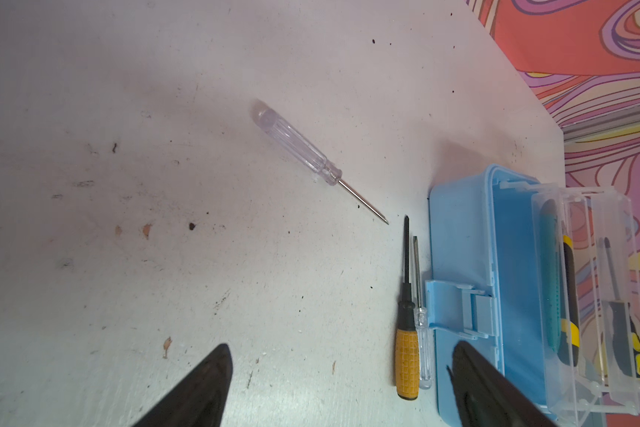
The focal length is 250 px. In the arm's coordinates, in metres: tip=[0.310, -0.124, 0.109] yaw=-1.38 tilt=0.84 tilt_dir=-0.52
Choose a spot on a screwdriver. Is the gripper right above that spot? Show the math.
Screwdriver: pixel (274, 125)
Going straight down, the gripper lands at: (253, 311)
Offset right in the image ≈ 0.009 m
Offset up in the image ≈ 0.130 m
Image right, in the arm's axes = (cos(yaw), sin(yaw)) = (cos(-1.38), sin(-1.38)) = (0.190, -0.982)
Image up, in the arm's axes = (-sin(yaw), cos(yaw)) = (0.982, 0.190)
Move = offset right · image right + offset up · image up = 0.009 · (0.190, -0.982) + 0.130 · (0.982, 0.190) = (0.129, 0.016) m
Target = tip + move = (0.310, -0.124) + (0.129, 0.016) = (0.439, -0.108) m
Length of the move = √(0.129² + 0.016²) = 0.130 m
Lined up (within 0.02 m)? 0.130 ≥ 0.02, so no
